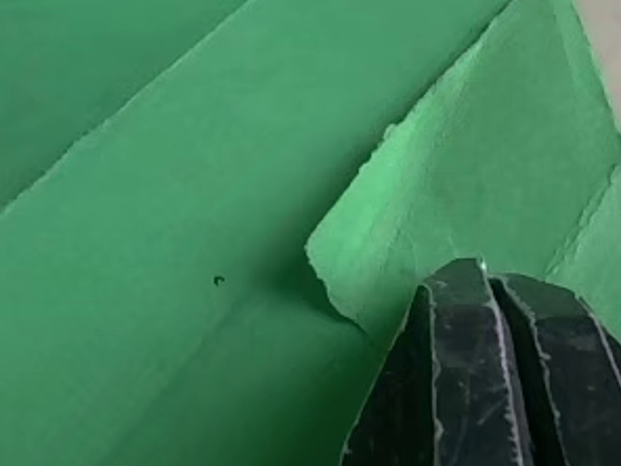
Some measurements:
> Farther one, point [177, 334] or point [95, 11]? Answer in a sentence.
Point [95, 11] is farther.
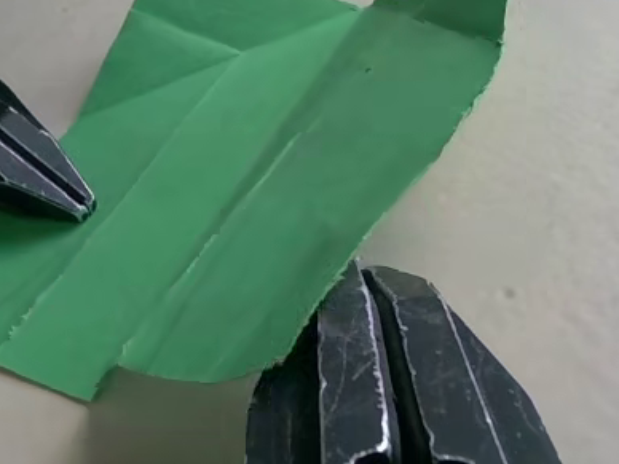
> Farther one, point [174, 50] or point [587, 37]? Answer in a sentence.
Point [174, 50] is farther.
